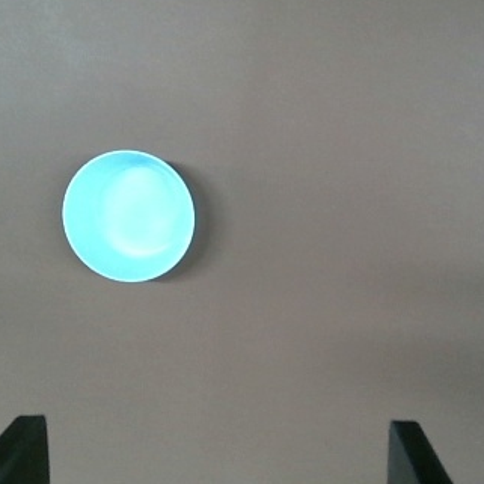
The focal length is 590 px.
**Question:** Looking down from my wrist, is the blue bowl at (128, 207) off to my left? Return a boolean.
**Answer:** true

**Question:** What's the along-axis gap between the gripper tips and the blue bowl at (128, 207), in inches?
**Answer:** 15.8 inches

